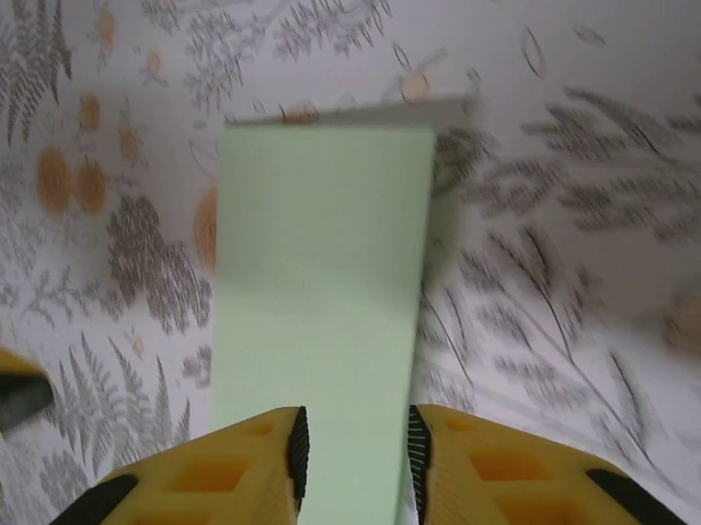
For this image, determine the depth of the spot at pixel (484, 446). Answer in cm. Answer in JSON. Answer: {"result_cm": 7.1}
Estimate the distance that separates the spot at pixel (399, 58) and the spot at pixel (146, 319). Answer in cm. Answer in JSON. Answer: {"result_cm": 17.5}
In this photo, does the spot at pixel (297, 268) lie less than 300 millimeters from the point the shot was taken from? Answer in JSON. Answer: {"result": true}
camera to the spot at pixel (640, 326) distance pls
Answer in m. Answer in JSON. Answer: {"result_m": 0.110}
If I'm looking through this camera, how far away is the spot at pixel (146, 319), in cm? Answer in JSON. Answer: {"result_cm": 21.9}
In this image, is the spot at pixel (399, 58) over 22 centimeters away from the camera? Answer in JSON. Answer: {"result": false}
